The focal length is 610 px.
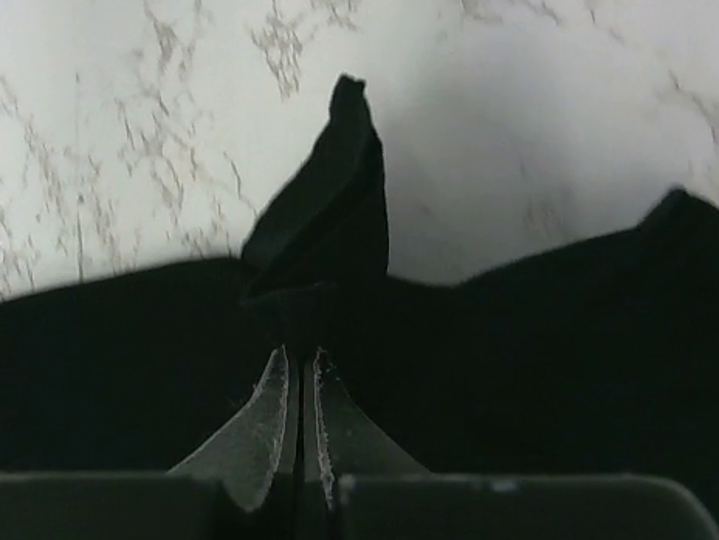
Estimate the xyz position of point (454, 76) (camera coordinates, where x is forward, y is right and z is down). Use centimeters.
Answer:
(31.1, 4.7, -9.7)

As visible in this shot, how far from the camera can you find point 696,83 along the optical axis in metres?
0.277

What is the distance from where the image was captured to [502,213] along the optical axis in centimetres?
29.6

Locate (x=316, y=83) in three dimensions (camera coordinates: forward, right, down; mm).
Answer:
(334, -24, -102)

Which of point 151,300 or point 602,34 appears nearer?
point 602,34

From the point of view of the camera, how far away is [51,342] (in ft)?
1.162

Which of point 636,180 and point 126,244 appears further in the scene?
point 126,244

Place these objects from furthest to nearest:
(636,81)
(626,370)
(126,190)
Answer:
1. (126,190)
2. (636,81)
3. (626,370)

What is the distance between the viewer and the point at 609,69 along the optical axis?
0.947 feet

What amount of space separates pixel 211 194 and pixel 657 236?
0.749 ft

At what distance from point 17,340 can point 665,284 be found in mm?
359

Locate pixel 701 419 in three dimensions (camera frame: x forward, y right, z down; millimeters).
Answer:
(254, 138, 61)

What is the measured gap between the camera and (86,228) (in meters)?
0.372

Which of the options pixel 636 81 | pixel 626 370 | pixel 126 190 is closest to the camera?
pixel 626 370

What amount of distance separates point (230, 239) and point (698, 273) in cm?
22.8

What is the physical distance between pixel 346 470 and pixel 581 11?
28.3 centimetres

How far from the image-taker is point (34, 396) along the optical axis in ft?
1.145

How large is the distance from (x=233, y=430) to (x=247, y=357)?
0.232 meters

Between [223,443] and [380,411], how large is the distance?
19.6 centimetres

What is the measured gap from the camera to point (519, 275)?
27.9 centimetres

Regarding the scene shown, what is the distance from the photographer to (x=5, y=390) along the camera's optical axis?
355mm

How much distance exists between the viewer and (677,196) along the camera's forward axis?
27.0 centimetres
